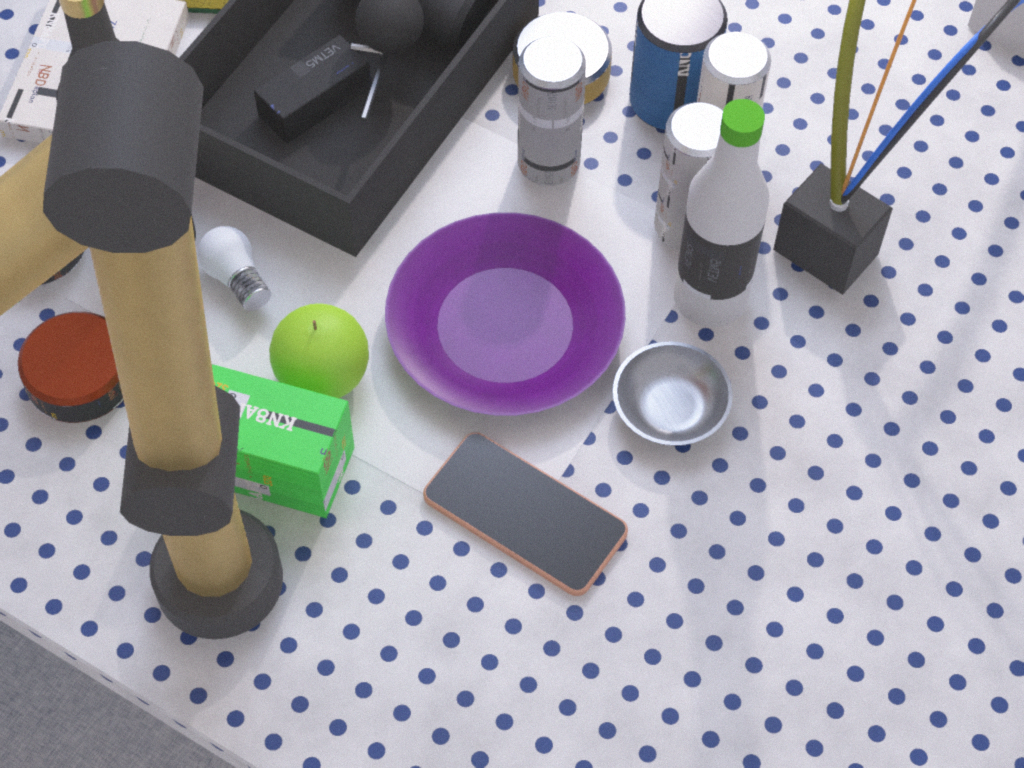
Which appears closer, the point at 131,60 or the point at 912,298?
the point at 131,60

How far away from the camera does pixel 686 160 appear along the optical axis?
55.60 inches

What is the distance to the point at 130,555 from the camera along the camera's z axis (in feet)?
4.522

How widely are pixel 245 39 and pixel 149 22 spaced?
8.7 centimetres

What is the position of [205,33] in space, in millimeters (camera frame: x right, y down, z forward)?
(-254, -290, 1535)

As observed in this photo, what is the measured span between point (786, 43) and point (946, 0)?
0.510 ft

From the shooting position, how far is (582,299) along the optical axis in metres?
1.484

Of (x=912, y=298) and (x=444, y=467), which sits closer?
(x=444, y=467)

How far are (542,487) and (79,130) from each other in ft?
1.962

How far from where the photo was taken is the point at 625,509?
1.400m

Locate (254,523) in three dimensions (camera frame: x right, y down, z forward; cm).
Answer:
(-18.8, 10.2, 135.4)

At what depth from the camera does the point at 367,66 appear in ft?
5.156

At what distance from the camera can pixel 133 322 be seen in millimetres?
1008

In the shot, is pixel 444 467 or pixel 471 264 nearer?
pixel 444 467

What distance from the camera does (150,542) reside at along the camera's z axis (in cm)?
138.4

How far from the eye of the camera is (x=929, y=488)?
55.54 inches

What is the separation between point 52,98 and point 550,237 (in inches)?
17.36
